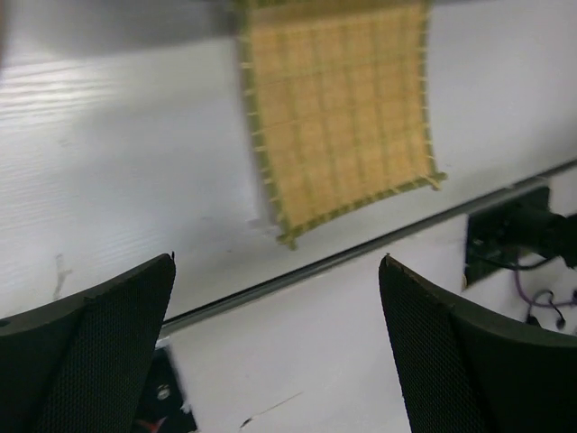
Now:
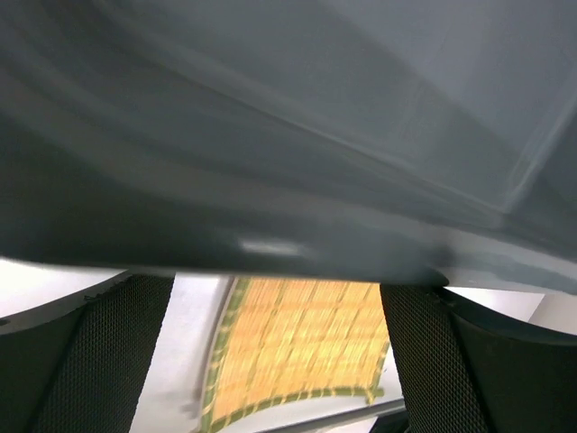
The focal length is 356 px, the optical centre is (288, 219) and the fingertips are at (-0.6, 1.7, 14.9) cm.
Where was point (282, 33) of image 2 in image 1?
out of view
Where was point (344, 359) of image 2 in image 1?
[391, 157]
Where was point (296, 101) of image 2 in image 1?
out of view
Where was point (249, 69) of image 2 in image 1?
out of view
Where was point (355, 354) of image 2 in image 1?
[399, 150]
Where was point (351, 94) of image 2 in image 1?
out of view
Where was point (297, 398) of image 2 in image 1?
[364, 203]
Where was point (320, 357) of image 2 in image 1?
[365, 161]
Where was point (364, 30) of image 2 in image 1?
out of view
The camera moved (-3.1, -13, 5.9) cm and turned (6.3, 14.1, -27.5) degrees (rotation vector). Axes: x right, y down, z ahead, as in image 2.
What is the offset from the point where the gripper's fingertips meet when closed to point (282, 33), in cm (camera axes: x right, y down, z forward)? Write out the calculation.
Match in image 1: out of view, so can't triangulate
Depth by eye ≈ 21.3 cm
Right of the camera = (x - centre x) × depth / focal length = (282 - 288) × 21.3 / 356 = -0.4 cm
Down from the camera = (y - centre y) × depth / focal length = (33 - 219) × 21.3 / 356 = -11.1 cm
From the fingertips = (right, down, depth) - fingertips = (-0.4, -11.1, 21.3) - (-0.6, 1.7, 14.9) = (0.2, -12.8, 6.4) cm
Between the fingers? no
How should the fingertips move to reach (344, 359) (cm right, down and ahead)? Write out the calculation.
Match in image 1: (391, 157)
Lens distortion: small
With the camera's turn undone = (391, 157) rotated by (-6.3, -14.1, 27.5) degrees = (310, 229)
Disparity in y = 229 - 359 = -130 px
Pixels from centre = 229 - 219 = 10 px
Depth = (focal length × move down - pixels from centre × move ahead) / disparity = (356 × (-13) - 10 × 5.9) / (-130) = (-4628 - 59) / (-130) = -4687 / (-130) = 36.1 cm
Right of the camera ≈ 5.8 cm
Down from the camera ≈ 14.3 cm
From the fingertips = (right, down, depth) - fingertips = (5.8, 14.3, 36.1) - (-0.6, 1.7, 14.9) = (6.4, 12.6, 21.2) cm
Between the fingers? no
